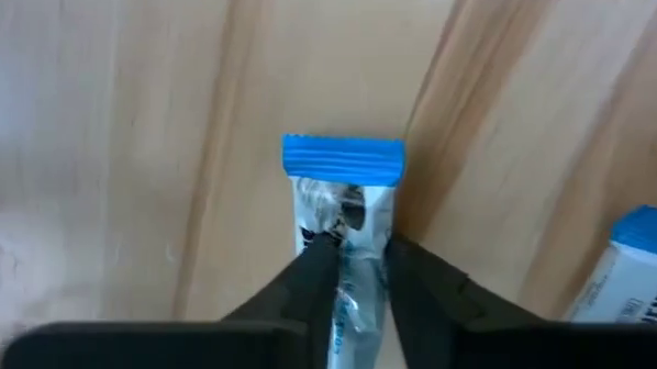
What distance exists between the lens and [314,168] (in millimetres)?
93

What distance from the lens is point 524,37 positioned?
8.8 centimetres

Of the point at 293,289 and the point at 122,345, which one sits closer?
the point at 122,345

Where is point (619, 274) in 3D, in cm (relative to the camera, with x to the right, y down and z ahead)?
(7.9, 2.4, 9.5)

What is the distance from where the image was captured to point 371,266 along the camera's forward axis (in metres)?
0.098

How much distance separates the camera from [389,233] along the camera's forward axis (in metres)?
0.098

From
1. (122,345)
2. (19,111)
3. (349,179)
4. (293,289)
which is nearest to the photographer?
(122,345)

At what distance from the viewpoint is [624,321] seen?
0.100 meters

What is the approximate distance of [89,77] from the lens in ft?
0.351

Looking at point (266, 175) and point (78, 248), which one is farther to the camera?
point (78, 248)

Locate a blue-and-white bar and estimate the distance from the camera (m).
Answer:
[343,199], 0.094 m

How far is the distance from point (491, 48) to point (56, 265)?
0.166m

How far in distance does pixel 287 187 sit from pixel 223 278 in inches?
1.71

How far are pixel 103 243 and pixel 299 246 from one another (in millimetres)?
76

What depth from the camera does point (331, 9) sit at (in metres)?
0.092

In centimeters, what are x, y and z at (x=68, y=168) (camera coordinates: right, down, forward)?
(-8.8, -0.5, 11.9)

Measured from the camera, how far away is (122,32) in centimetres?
10.1

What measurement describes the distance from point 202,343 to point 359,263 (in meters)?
0.066
